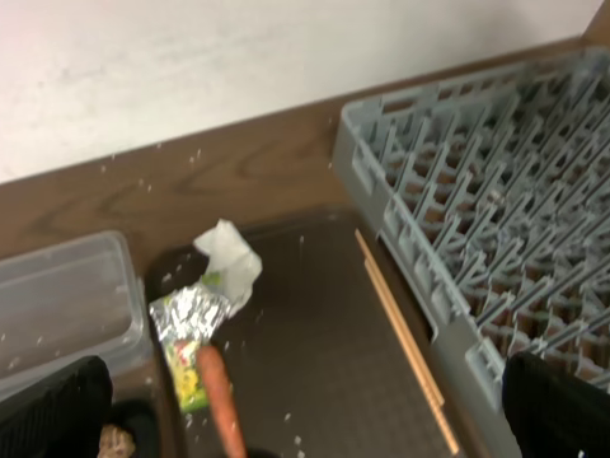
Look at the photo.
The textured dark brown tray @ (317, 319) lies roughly 415 mm from the fingertips.
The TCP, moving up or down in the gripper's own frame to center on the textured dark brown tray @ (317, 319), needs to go 247 mm down.
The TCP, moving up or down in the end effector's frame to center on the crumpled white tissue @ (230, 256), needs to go 192 mm down.
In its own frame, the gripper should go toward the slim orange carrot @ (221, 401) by 88 mm to the left and 276 mm down.
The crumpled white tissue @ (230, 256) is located 447 mm from the end effector's fingertips.
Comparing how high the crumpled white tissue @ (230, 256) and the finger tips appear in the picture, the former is higher.
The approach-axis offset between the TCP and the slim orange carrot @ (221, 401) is 234 mm.
